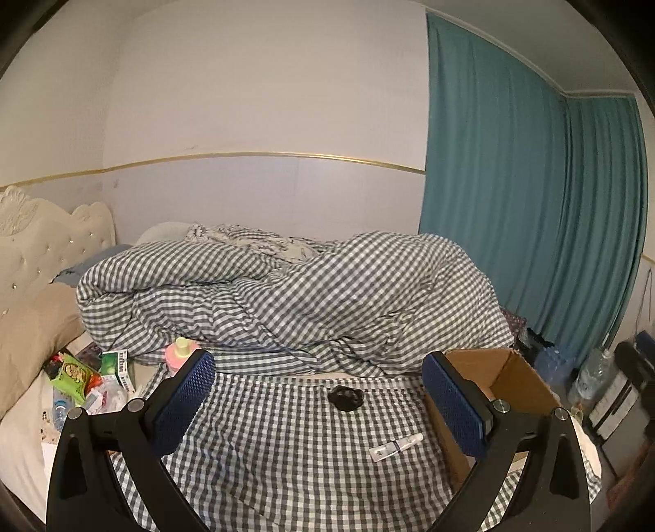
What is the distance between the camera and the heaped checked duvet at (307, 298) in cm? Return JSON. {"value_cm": 53.6}
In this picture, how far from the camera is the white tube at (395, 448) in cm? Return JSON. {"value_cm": 40.0}
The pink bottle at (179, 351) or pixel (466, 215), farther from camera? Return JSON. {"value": "pixel (466, 215)"}
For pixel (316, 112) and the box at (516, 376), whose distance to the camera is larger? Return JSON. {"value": "pixel (316, 112)"}
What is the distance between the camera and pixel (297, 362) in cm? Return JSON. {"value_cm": 59.6}
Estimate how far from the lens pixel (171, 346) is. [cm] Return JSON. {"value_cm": 45.5}
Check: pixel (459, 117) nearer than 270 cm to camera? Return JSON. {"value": true}
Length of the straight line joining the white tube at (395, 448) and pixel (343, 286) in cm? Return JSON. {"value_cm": 36.4}
